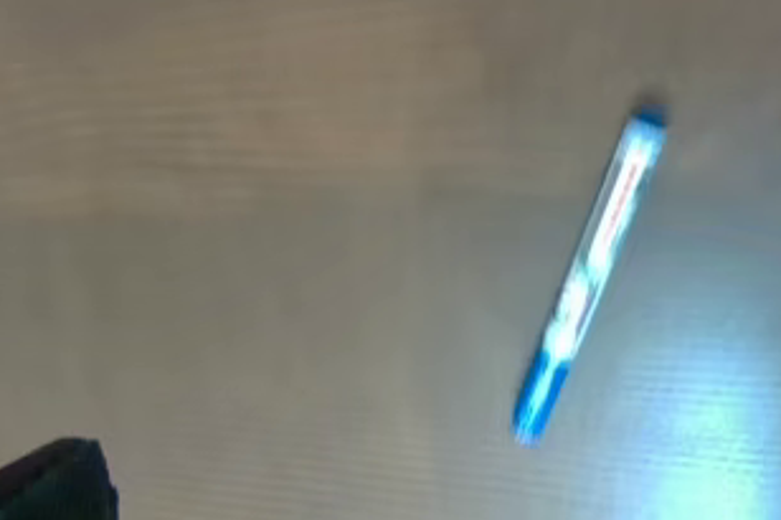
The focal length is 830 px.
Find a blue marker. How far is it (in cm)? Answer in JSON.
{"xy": [635, 161], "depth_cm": 31.9}
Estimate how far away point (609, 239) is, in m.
0.329
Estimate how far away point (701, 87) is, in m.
0.315
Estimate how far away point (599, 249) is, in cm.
33.1
